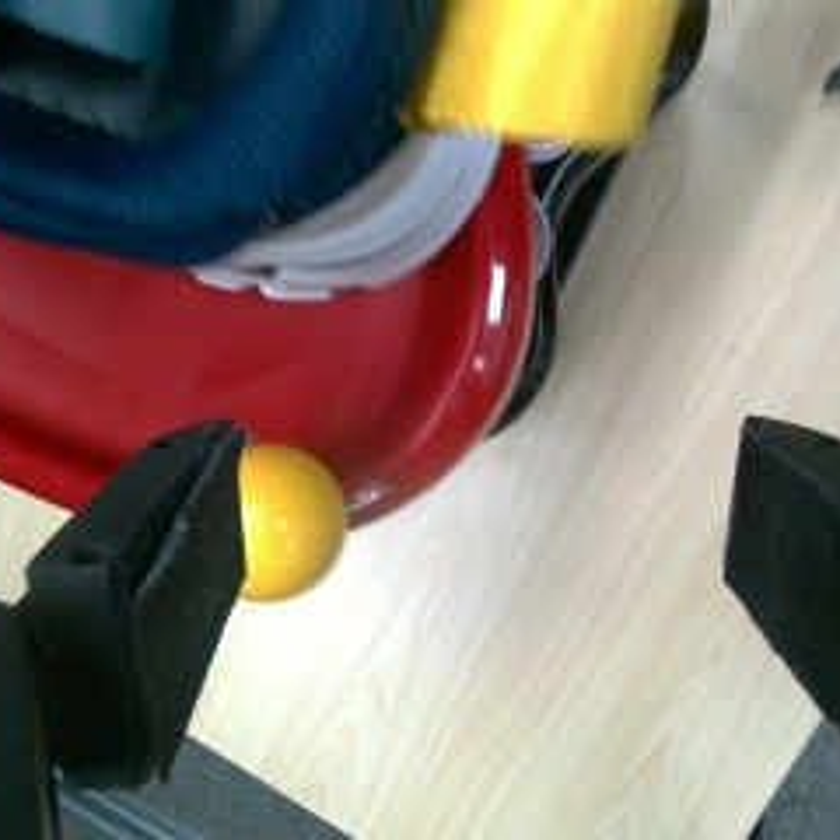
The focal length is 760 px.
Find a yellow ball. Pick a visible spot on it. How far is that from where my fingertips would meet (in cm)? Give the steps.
Where the fingertips would meet: at (478, 470), depth: about 11.4 cm
Yellow ball: at (292, 491), depth: about 14.8 cm
Forward = object depth - fingertip depth = 14.8 - 11.4 = 3.4 cm
Right of the fingertips: about -3.3 cm
Down from the fingertips: about 0.6 cm
Total distance = sqrt(forward^2 + right^2 + down^2) = sqrt(3.4^2 + (-3.3)^2 + 0.6^2) = 4.8 cm
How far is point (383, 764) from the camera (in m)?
0.511
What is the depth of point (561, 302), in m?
0.466
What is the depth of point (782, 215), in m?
0.439
